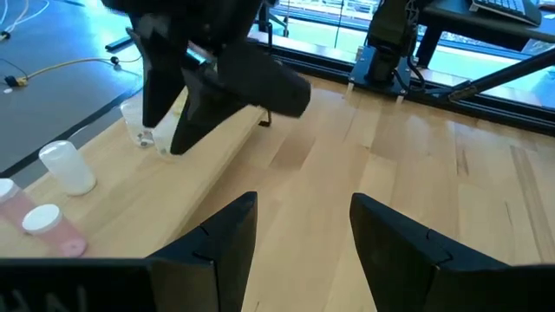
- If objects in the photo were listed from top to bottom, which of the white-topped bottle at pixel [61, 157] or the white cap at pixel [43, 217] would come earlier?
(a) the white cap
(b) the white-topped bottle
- (b)
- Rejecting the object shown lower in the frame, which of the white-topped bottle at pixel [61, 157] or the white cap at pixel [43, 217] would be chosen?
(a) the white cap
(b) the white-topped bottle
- (b)
